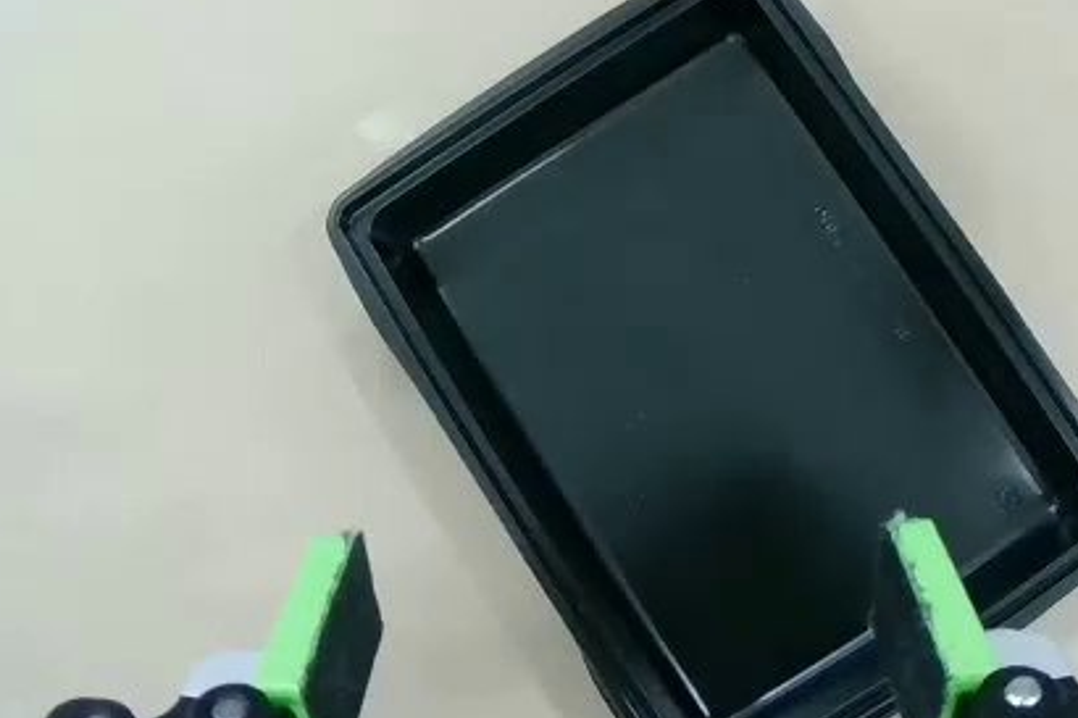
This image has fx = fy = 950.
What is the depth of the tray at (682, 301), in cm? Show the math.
True size ≈ 13.2 cm
Opposite edges: (507, 525), (949, 226)
Apparent size = sqrt((949 - 507)^2 + (525 - 226)^2) = 534 px
Distance from the camera = focal length * true size / apparent size = 950 * 13.2 / 534 = 23.5 cm
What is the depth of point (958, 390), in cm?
24.7
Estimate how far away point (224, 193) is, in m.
0.29
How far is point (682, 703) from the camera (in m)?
0.23
